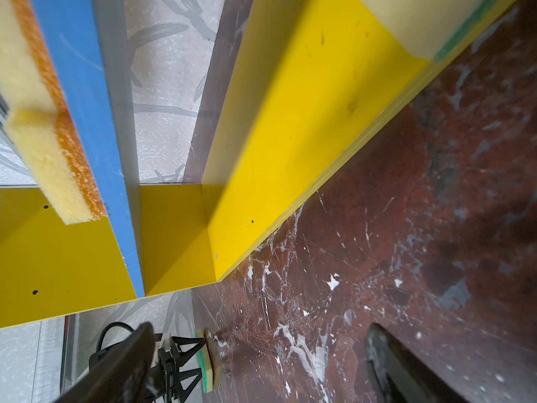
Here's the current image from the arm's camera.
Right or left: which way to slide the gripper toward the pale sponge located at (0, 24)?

Left

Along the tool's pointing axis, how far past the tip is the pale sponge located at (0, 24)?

16 mm

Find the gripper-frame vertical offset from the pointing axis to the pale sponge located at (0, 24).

Up: 101 mm

